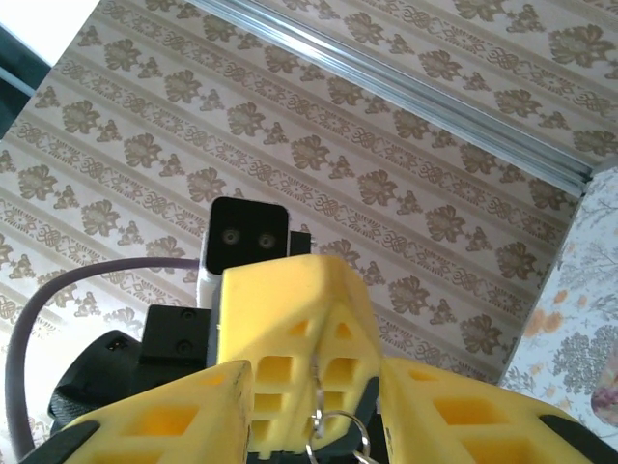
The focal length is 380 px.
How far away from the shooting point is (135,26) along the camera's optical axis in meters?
0.723

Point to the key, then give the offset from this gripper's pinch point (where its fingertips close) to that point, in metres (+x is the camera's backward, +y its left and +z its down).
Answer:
(318, 396), offset (-0.013, -0.001, 0.011)

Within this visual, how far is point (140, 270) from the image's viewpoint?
0.655 metres

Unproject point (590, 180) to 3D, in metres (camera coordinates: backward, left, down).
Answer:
(-0.625, -0.467, -0.086)

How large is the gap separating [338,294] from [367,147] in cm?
61.8

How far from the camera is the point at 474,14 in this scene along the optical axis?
1.588 ft

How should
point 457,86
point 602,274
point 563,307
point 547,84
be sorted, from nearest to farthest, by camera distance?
point 602,274
point 563,307
point 547,84
point 457,86

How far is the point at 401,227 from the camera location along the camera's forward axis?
66.3cm

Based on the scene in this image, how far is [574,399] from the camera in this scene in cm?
40.0

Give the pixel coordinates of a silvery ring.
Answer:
(333, 425)

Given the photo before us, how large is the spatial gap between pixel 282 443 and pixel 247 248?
9.7 cm

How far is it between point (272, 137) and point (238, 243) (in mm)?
533

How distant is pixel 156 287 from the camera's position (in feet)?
2.139

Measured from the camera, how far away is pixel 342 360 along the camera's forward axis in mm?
110

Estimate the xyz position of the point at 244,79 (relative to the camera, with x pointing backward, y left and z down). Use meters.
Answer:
(-0.704, 0.126, -0.285)

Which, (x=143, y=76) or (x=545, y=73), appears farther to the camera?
(x=143, y=76)

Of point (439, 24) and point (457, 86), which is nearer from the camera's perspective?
point (439, 24)

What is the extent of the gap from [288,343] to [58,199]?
0.735m

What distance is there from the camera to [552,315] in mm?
504
